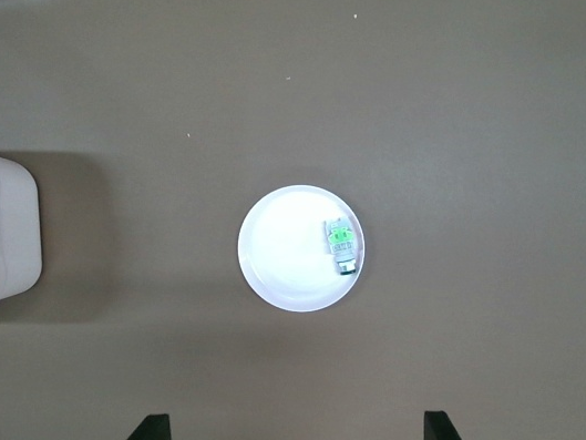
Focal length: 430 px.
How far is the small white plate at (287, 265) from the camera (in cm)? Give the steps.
Actual size ≈ 18.4 cm
Edge pixels: (256, 203), (346, 293)
Size in pixels = √((346 − 256)² + (293 − 203)²) = 127 px
Depth = focal length × actual size ÷ size in pixels = 430 × 18.4 ÷ 127 = 62.3 cm
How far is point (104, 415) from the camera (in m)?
0.672
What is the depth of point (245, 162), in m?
0.630
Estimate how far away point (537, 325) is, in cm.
65.1
